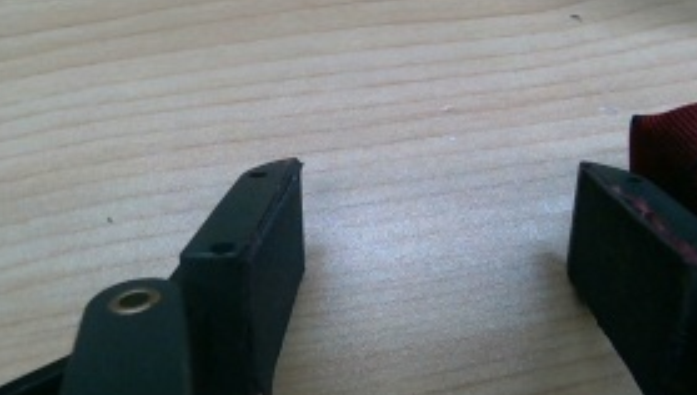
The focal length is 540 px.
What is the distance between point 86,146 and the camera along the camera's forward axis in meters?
0.126

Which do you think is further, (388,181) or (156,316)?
(388,181)

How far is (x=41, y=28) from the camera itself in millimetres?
144

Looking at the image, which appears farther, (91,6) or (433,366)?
(91,6)

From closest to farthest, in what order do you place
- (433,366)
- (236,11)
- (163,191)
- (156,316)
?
(156,316) < (433,366) < (163,191) < (236,11)

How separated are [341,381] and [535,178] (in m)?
0.059

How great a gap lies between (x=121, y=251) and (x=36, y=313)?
0.060 ft

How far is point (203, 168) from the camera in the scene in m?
0.122

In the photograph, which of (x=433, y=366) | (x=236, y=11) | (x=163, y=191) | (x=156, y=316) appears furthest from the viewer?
(x=236, y=11)

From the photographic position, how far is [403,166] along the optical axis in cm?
11.9

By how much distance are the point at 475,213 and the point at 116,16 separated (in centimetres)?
10.7

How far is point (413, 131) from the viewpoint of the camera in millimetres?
124

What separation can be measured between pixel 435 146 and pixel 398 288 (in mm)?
34

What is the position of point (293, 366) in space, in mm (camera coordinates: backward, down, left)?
(-101, 31, 10)

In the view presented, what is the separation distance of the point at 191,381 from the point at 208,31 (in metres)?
0.107

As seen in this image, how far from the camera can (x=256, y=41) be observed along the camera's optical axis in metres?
0.139

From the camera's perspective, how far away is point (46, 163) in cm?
12.4

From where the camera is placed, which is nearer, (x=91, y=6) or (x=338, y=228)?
(x=338, y=228)

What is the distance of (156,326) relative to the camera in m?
0.062

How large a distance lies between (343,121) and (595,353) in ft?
0.235

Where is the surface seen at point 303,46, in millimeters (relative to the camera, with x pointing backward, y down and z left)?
(-137, -38, 11)

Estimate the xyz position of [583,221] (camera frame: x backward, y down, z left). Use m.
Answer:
(-0.087, 0.004, -0.039)

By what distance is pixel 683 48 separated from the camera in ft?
0.430
